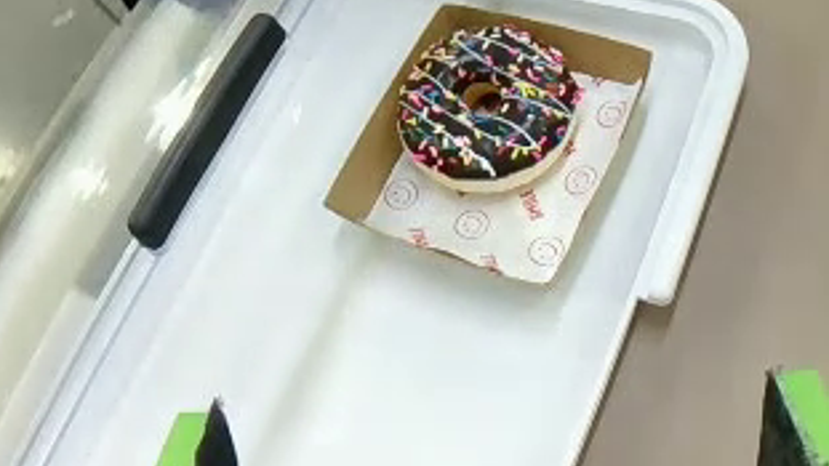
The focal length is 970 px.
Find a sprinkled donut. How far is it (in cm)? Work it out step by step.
Location: (491, 97)
Opposite edges: (448, 186), (524, 33)
Apparent size = √((524 − 448)² + (186 − 33)²) = 171 px
True size ≈ 9.1 cm
Distance from the camera = focal length × true size ÷ apparent size = 970 × 9.1 ÷ 171 = 51.6 cm
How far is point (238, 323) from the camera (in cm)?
49.2
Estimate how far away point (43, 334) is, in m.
0.32
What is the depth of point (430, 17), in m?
0.57
